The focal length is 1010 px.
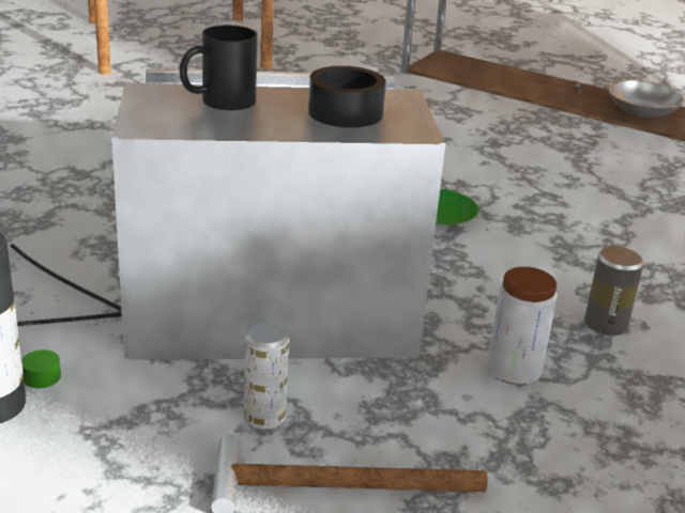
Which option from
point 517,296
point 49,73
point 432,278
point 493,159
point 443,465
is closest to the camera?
point 443,465

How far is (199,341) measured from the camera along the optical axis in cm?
138.2

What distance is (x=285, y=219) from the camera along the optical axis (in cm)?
130.0

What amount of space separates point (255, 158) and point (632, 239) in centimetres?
82.1

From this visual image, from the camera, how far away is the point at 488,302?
1.571 metres

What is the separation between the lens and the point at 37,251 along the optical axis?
162.0 cm

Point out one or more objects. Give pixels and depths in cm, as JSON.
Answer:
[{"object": "jar", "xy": [521, 325], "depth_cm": 133.7}, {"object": "hammer", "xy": [329, 477], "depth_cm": 117.8}]

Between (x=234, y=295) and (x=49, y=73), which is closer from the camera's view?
(x=234, y=295)

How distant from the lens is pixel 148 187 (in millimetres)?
1258

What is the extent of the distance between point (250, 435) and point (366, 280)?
0.260 m

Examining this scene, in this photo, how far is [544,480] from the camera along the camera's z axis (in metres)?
1.228

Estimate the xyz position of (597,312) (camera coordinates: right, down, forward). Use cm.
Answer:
(37.9, 8.3, 149.8)

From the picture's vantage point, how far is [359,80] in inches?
53.26

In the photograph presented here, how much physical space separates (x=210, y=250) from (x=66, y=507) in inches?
14.41

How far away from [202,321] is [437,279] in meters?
0.431

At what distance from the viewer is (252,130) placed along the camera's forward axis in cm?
126.8

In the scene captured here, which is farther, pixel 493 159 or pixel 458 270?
pixel 493 159

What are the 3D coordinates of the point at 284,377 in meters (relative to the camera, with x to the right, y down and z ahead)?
(-0.072, 0.150, 1.247)
